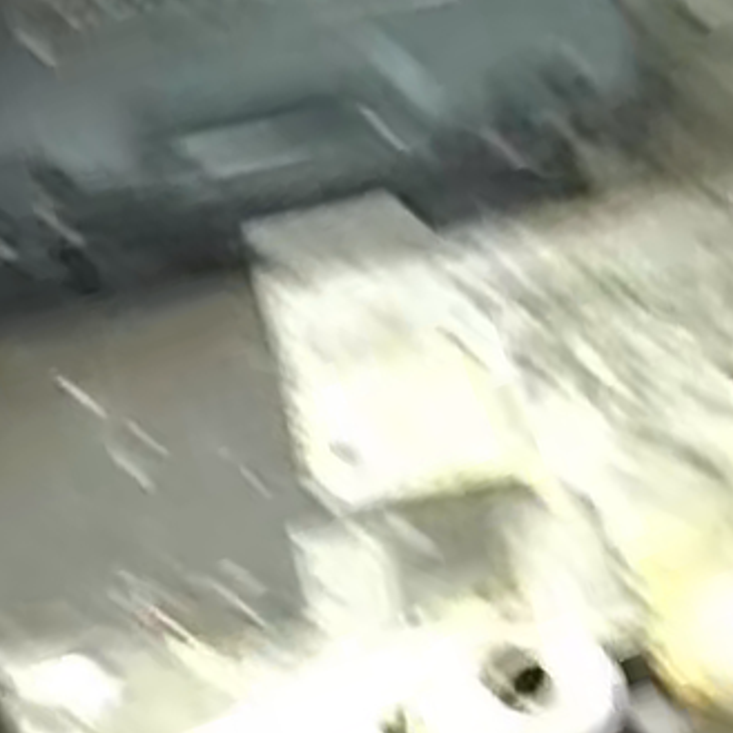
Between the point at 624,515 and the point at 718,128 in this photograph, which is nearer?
the point at 624,515

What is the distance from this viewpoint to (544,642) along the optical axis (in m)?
0.50

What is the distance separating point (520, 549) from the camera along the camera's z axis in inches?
20.98

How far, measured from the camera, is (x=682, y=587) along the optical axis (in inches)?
25.65

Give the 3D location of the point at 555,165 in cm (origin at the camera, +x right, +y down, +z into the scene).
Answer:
(9.1, -9.7, 79.5)

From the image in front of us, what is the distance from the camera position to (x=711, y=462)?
2.271 feet

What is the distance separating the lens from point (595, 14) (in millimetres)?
766

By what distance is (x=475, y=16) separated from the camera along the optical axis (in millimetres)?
748

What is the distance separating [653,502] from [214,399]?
0.19 meters

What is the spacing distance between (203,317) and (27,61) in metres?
0.16

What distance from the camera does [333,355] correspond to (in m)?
0.73

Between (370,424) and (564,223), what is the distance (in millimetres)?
163

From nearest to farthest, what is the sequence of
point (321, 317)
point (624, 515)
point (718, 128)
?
point (624, 515) → point (321, 317) → point (718, 128)

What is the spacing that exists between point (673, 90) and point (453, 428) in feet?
0.91

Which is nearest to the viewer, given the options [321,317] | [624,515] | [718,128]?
[624,515]

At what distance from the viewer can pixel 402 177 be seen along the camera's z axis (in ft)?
2.62

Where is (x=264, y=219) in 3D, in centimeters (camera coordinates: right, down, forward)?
(-5.2, -7.4, 81.9)

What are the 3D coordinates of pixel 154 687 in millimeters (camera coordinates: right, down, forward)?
(-77, 117, 580)

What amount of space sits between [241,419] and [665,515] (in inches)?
7.27

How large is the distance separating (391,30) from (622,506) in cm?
25.3

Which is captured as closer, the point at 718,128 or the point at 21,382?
the point at 21,382

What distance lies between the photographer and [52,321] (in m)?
0.77

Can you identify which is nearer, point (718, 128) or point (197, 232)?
point (197, 232)
